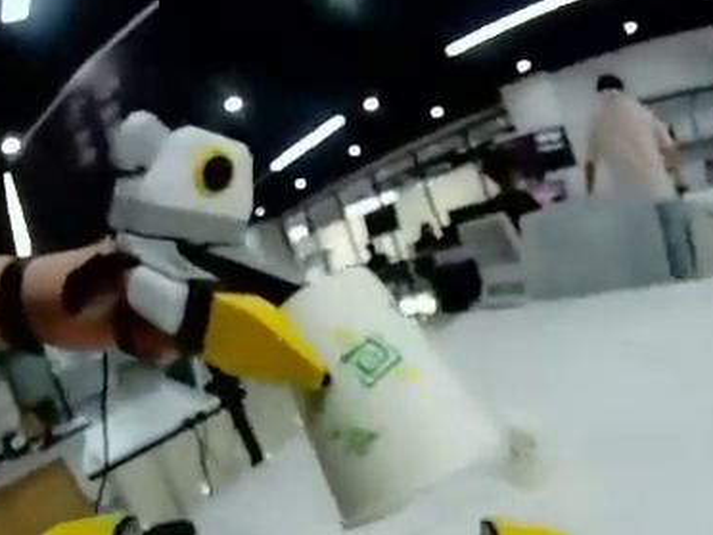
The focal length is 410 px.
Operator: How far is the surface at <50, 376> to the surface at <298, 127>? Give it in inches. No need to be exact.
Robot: 189 in.
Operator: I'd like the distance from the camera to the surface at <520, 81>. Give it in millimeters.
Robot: 4620 mm.
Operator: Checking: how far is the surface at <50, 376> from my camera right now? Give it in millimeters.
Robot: 4411 mm.
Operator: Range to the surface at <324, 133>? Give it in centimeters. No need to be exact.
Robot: 473 cm.
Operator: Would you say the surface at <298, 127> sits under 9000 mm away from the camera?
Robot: Yes.
